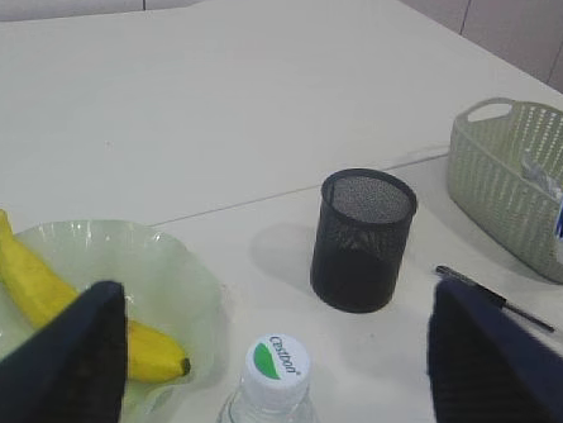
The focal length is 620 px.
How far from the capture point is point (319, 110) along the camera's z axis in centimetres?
85.9

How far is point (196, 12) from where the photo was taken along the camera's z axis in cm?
110.6

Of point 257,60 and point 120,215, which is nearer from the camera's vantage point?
point 120,215

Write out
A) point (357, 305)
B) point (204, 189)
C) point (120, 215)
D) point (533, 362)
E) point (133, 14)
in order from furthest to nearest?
1. point (133, 14)
2. point (204, 189)
3. point (120, 215)
4. point (357, 305)
5. point (533, 362)

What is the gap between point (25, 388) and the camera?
0.08 meters

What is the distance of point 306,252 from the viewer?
2.059 ft

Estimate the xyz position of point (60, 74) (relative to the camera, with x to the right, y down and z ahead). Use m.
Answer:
(-0.317, -0.196, 0.873)

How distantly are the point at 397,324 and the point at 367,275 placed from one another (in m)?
0.06

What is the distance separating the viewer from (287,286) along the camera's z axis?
59.0cm

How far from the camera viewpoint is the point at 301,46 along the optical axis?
102.5cm

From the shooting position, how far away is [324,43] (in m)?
1.04

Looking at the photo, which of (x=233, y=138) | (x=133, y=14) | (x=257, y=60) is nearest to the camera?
(x=233, y=138)

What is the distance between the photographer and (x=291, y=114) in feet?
2.77

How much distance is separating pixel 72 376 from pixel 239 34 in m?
1.00

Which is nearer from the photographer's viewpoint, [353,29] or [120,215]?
[120,215]

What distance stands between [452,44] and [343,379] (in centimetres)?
75.8

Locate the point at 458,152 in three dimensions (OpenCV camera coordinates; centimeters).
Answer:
(19.1, -6.4, 67.4)

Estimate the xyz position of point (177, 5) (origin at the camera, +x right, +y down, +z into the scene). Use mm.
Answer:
(-192, -380, 1123)

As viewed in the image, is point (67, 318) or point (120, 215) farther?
point (120, 215)

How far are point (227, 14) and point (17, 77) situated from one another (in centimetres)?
40.9

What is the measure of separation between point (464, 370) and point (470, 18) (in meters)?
1.52

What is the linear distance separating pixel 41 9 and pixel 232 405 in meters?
0.91

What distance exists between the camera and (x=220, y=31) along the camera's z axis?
1048 mm
